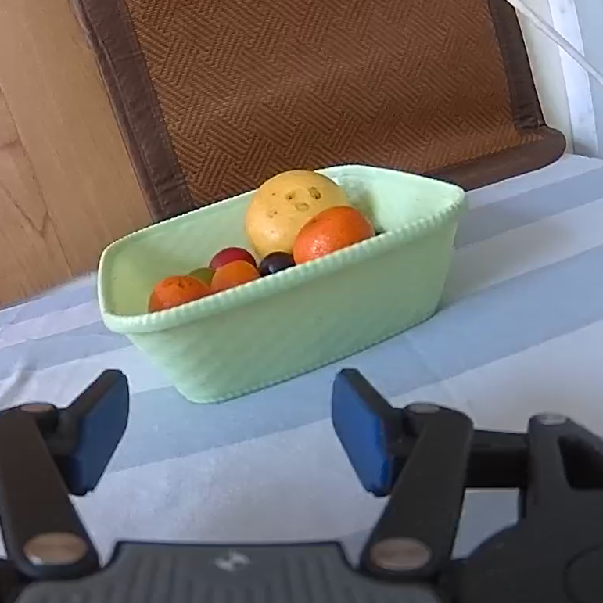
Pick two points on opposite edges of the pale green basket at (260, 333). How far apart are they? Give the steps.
Real size ≈ 14.5 cm
Edges: (126, 334), (457, 219)
Size in the image = √((457 − 126)² + (334 − 219)²) = 350 px
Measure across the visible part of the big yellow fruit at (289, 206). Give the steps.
Real size ≈ 5.9 cm
Edges: (249, 241), (325, 176)
Size in the image = √((325 − 249)² + (241 − 176)²) = 100 px
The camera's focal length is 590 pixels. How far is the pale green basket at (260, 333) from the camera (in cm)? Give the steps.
Depth = focal length × real size / size in the image = 590 × 14.5 / 350 = 24.4 cm
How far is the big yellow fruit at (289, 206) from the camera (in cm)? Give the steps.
Depth = focal length × real size / size in the image = 590 × 5.9 / 100 = 34.8 cm
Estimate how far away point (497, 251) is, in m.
0.302
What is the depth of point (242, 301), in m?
0.220
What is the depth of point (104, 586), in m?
0.050
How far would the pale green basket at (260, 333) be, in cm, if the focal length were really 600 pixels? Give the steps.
Depth = focal length × real size / size in the image = 600 × 14.5 / 350 = 24.9 cm
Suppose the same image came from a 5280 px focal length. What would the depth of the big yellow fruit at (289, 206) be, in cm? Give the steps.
Depth = focal length × real size / size in the image = 5280 × 5.9 / 100 = 311.5 cm
